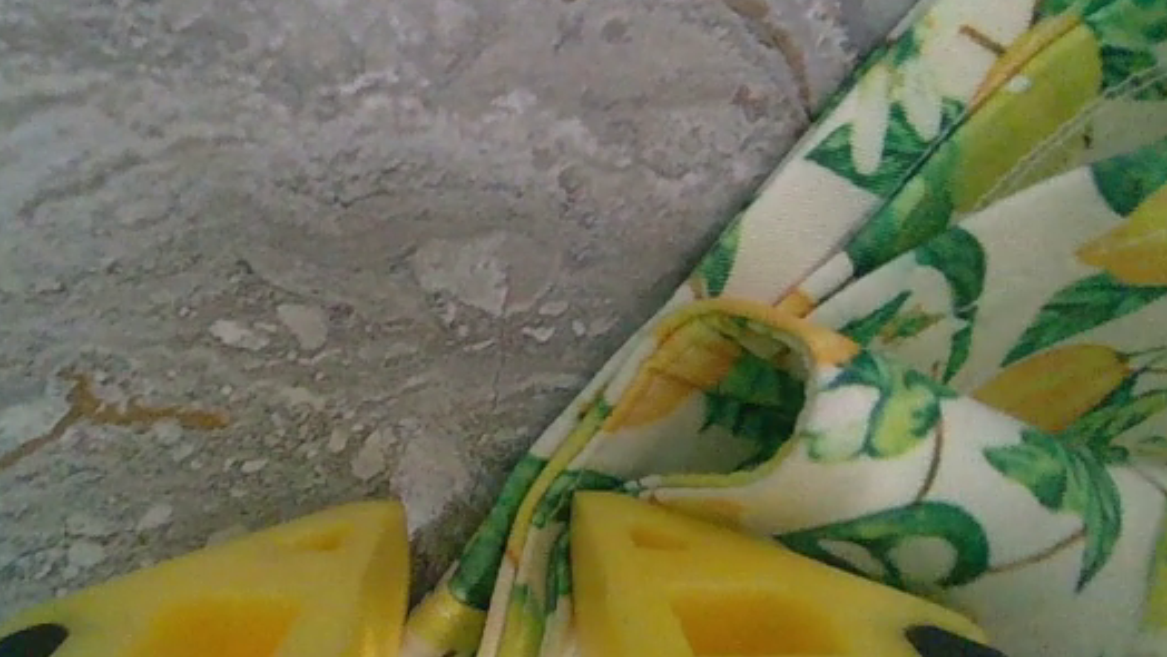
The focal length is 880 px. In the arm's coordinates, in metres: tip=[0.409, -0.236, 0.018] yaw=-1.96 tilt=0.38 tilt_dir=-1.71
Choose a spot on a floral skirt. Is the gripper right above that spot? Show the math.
Floral skirt: at (952, 346)
Where the gripper would land: (484, 541)
Gap right in the image ~ 0.051 m
Gap up in the image ~ 0.018 m
Image right, in the arm's axes = (cos(yaw), sin(yaw)) = (cos(-1.96), sin(-1.96)) = (-0.379, -0.925)
Image up, in the arm's axes = (-sin(yaw), cos(yaw)) = (0.925, -0.379)
Move = gap right * image right + gap up * image up = 0.051 * (-0.379, -0.925) + 0.018 * (0.925, -0.379) = (-0.003, -0.054) m
Target = tip + move = (0.409, -0.236) + (-0.003, -0.054) = (0.406, -0.290) m
Distance to move = sqrt((-0.003)**2 + (-0.054)**2) = 0.054 m
Lined up (within 0.02 m)? 0.054 >= 0.02, so no
